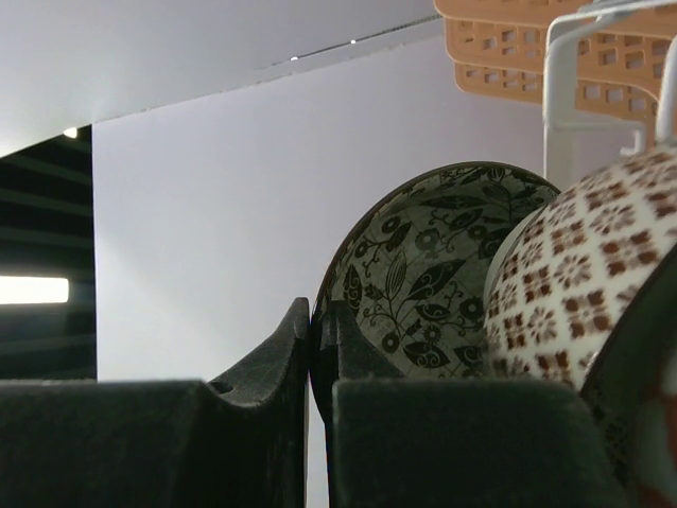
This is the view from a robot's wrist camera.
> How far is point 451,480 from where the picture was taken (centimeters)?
About 3.0 cm.
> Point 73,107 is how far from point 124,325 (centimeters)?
About 37.0 cm.
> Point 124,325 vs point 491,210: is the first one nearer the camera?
No.
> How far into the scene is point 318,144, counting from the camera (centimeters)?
About 58.8 cm.
